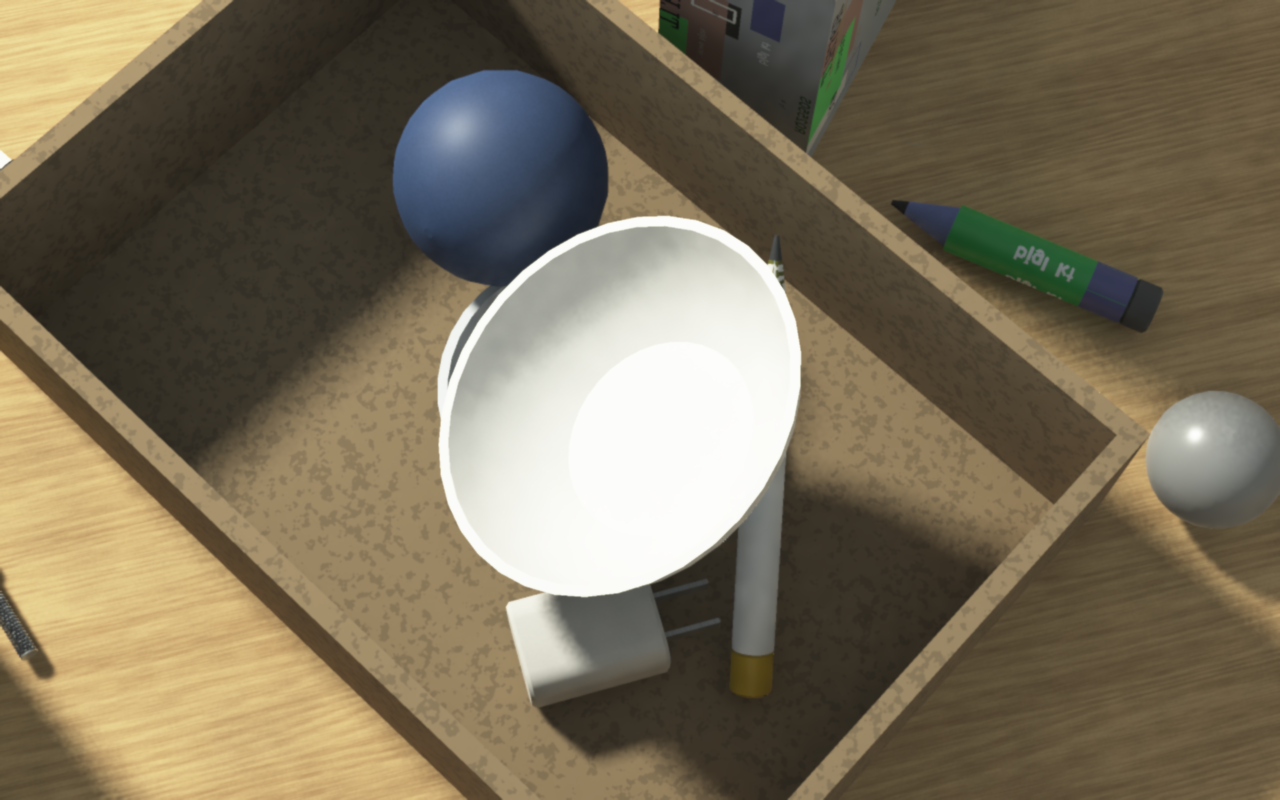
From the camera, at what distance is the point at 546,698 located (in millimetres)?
612

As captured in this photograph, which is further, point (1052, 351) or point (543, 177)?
point (1052, 351)

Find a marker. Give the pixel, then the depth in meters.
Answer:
(1038, 263), 0.670 meters

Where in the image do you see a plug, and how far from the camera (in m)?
(593, 640), 0.612 m

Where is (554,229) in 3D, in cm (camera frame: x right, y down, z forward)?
(-2.6, -5.1, 61.6)

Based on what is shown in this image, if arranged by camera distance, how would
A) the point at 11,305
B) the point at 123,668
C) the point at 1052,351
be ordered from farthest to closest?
the point at 1052,351, the point at 123,668, the point at 11,305

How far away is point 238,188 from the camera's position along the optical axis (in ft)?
2.260

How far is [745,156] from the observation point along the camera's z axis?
632 millimetres

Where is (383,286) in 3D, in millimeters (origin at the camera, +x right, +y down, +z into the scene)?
(-84, -37, 677)

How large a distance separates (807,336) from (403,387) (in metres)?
0.132

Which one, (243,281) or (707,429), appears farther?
(243,281)

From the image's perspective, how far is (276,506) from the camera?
0.649 metres

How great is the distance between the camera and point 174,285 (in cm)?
67.6

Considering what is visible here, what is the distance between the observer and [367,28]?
71.2 centimetres

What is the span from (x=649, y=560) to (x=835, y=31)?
0.562 feet

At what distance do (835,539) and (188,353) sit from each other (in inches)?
8.54

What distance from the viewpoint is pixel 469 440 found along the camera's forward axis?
609mm

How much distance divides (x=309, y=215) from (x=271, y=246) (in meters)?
0.017

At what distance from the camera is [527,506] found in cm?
60.6
